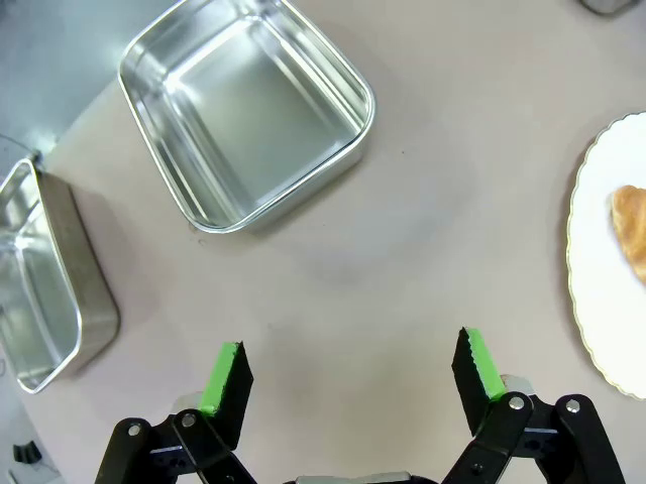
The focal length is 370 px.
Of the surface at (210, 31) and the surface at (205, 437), the surface at (205, 437) is higher.
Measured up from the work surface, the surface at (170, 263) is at 0cm.
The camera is 24cm above the work surface.
